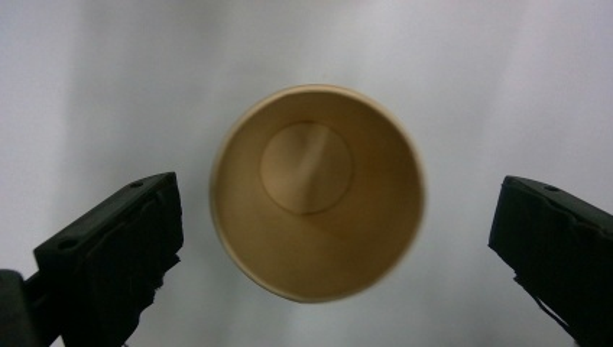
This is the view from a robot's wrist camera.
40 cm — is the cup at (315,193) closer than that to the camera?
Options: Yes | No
Yes
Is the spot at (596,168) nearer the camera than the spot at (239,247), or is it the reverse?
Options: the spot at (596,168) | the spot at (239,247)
the spot at (239,247)
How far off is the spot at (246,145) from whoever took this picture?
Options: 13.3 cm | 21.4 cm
13.3 cm
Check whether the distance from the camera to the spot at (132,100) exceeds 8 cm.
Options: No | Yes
Yes
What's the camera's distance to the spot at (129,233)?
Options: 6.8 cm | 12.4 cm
6.8 cm
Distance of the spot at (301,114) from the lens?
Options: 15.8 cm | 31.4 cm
15.8 cm
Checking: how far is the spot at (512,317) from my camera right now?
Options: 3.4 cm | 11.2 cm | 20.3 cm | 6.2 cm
20.3 cm
